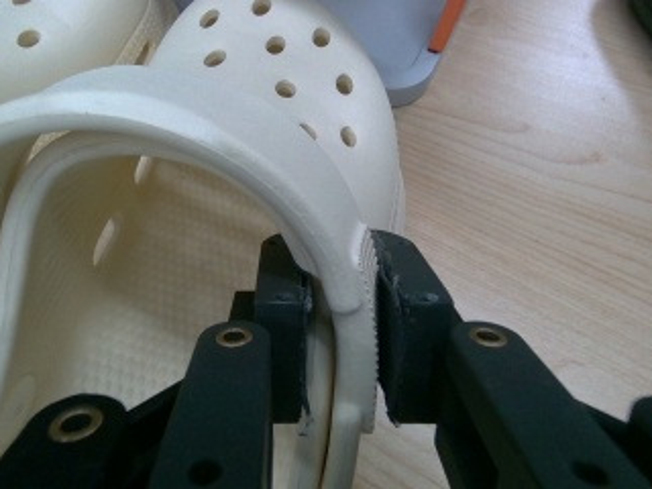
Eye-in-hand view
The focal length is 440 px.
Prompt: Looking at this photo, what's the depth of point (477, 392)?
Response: Approx. 63 mm

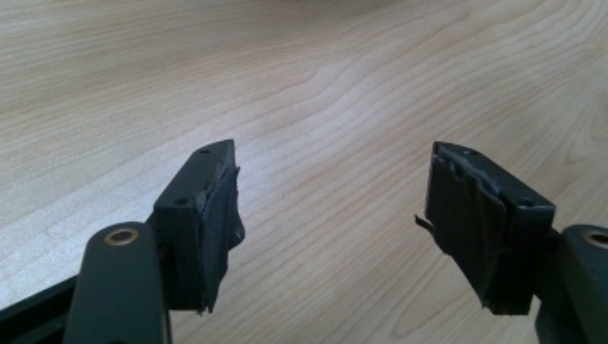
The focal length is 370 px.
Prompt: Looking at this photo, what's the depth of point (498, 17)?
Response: Approx. 297 mm

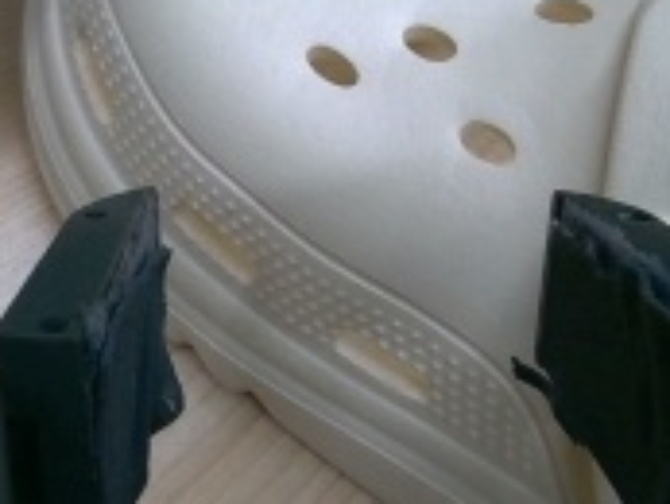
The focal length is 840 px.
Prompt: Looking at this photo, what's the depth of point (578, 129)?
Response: Approx. 126 mm

